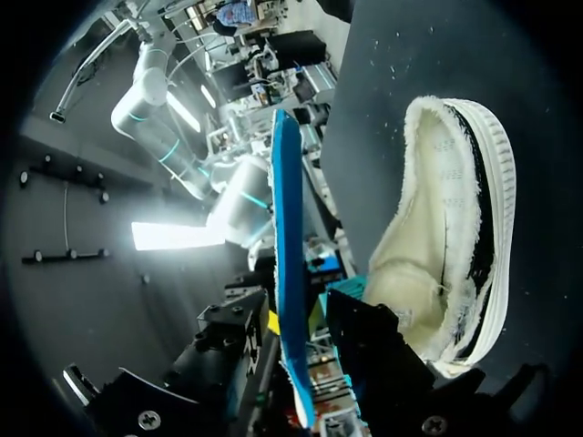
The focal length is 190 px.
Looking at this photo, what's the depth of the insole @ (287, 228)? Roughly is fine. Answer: 3 inches.
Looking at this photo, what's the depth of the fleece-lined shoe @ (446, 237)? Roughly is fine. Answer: 6 inches.
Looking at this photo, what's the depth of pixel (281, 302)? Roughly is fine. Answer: 3 inches.
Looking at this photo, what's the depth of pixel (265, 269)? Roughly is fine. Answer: 9 inches.
